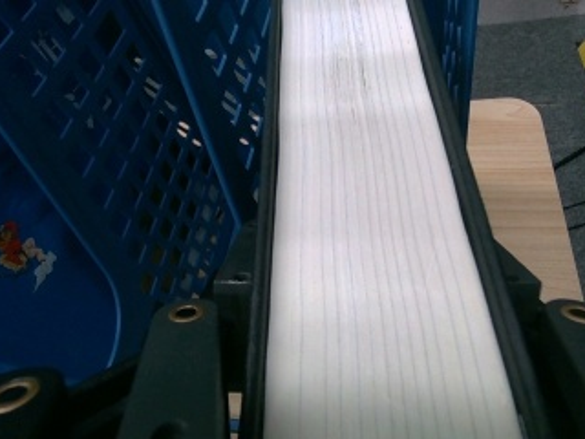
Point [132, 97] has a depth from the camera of 0.221 m.
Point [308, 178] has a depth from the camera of 0.087 m.
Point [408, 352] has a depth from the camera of 0.065 m.
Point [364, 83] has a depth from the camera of 0.097 m.
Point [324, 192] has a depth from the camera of 0.084 m.
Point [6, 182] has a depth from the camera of 0.186 m.
